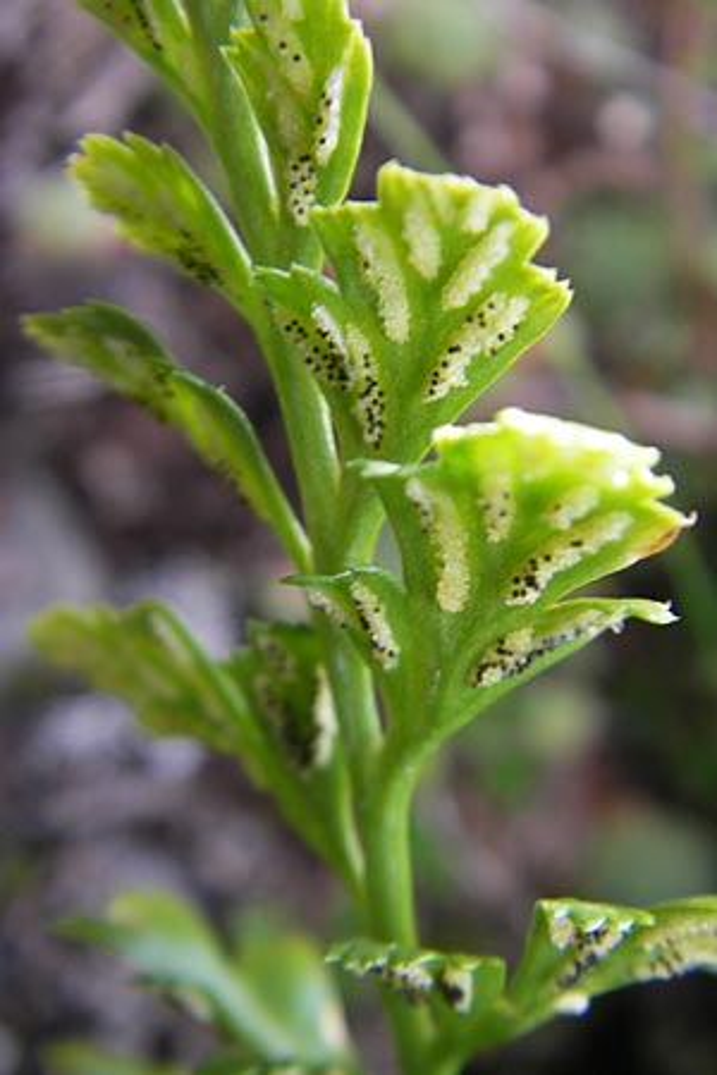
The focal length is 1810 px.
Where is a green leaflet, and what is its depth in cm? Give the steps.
Pixel: (498, 560)
Endpoints: (374, 665), (651, 450)
Apparent size = √((651 − 374)² + (665 − 450)²) = 351 px
Actual size ≈ 1.0 cm
Distance from the camera = focal length × actual size / apparent size = 1810 × 1.0 / 351 = 5.2 cm
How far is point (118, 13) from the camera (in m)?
0.06
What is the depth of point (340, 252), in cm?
5.1
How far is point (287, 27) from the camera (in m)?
0.05
